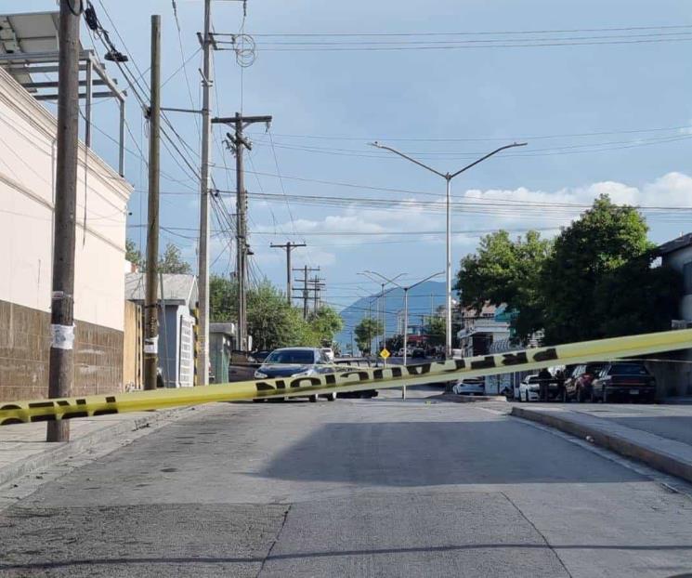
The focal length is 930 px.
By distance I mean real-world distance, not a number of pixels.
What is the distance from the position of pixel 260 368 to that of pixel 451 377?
2104 cm

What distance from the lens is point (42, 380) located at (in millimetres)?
18688

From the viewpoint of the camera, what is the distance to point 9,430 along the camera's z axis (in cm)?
1487

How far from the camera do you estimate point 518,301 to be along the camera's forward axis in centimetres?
5903

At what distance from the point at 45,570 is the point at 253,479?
12.8 feet

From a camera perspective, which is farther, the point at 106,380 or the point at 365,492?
the point at 106,380

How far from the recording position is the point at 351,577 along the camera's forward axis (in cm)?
602

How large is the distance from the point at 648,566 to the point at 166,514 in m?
4.05

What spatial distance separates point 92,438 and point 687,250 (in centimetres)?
3240

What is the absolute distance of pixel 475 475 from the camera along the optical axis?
10273 millimetres

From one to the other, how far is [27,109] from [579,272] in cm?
3012

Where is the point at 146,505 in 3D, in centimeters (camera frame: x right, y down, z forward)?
(-185, 200, 862)

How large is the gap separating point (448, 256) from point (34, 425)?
89.0 ft

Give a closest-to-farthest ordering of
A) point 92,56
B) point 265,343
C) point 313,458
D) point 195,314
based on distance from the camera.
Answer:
1. point 313,458
2. point 92,56
3. point 195,314
4. point 265,343

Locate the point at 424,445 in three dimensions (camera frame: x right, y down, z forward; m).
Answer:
(1.12, 2.22, 13.17)

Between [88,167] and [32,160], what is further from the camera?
[88,167]

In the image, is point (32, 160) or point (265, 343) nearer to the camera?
point (32, 160)

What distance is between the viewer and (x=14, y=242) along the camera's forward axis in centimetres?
1762

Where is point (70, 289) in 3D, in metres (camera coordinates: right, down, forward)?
(-3.84, 0.01, 12.96)

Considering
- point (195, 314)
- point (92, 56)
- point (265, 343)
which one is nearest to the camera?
point (92, 56)

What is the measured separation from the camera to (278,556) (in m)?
6.62

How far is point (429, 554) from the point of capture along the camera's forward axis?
6590 mm

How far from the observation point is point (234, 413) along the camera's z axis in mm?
20984
